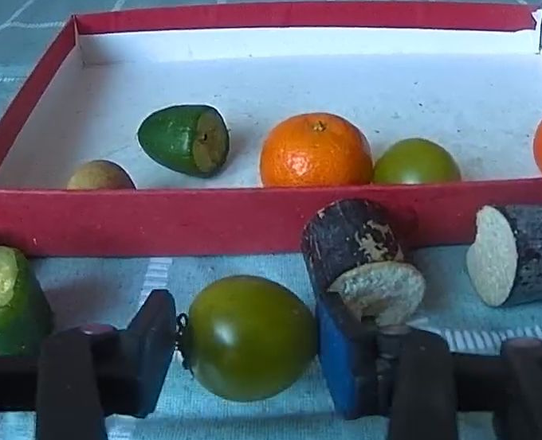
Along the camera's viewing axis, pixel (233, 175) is 263 millimeters out.
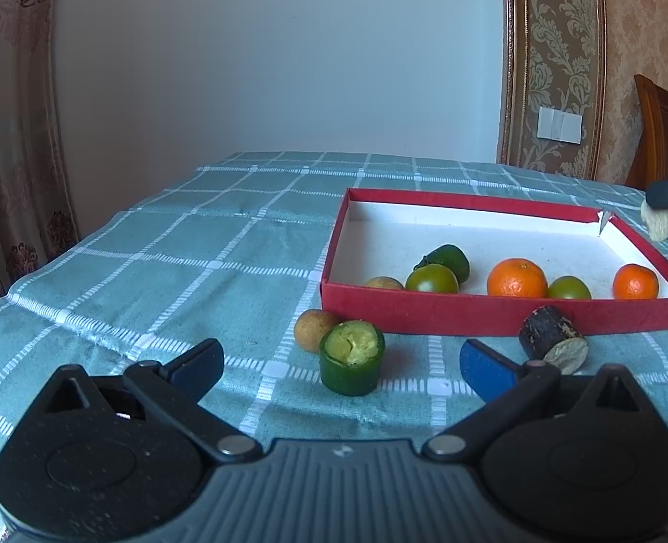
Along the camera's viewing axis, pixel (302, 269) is 295 millimeters out.
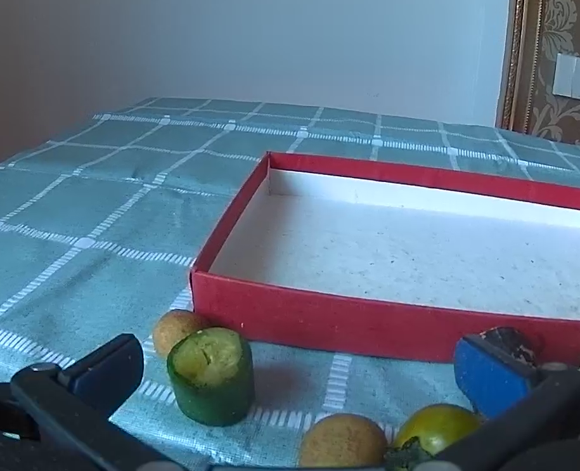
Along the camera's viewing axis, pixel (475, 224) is 347 millimeters out.
